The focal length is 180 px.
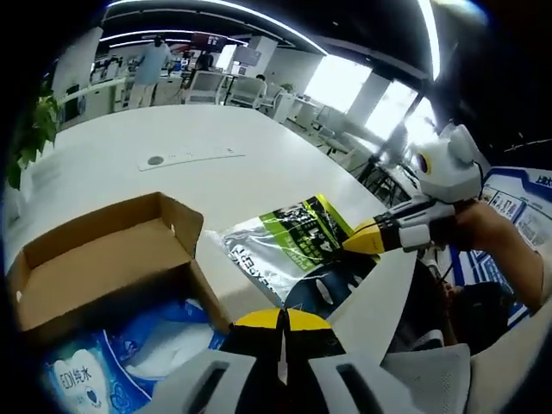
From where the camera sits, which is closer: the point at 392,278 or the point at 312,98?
the point at 392,278

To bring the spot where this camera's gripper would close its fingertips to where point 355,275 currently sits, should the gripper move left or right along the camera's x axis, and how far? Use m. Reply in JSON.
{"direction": "right", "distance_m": 0.077}

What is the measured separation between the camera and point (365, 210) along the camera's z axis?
54.4 cm

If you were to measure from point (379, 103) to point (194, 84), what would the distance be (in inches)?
150.06

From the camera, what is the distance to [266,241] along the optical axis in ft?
0.558

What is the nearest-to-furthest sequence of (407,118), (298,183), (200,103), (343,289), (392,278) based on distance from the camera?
(343,289) → (392,278) → (298,183) → (407,118) → (200,103)

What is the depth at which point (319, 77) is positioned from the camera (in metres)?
3.596

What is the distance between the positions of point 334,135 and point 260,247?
2869 mm

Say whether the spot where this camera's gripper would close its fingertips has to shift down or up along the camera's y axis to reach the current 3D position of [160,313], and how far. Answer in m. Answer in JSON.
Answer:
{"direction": "down", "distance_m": 0.030}

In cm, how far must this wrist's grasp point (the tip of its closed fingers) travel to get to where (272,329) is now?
4.7

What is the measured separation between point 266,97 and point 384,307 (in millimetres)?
3670

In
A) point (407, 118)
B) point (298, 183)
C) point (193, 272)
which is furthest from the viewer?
point (407, 118)

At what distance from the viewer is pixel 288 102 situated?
3258mm

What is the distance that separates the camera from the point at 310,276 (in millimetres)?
159

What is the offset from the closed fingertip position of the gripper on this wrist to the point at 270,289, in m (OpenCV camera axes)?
(-0.009, 0.002, 0.017)

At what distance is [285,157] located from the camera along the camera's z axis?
57.9cm

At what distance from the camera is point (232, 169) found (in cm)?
41.1

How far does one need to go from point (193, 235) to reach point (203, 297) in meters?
0.055

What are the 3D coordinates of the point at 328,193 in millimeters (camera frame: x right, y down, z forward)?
(128, -91, 513)

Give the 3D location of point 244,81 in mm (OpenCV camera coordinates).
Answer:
(-658, -2374, 2259)

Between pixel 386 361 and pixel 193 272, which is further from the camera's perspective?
pixel 386 361

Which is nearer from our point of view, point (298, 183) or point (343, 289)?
point (343, 289)

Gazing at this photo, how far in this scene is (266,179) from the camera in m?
0.433

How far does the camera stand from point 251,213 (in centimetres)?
33.5

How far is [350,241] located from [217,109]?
0.925 metres

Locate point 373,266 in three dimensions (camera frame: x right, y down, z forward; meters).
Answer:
(0.103, 0.049, 0.190)

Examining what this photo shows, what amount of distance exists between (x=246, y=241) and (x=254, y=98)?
317.8 centimetres
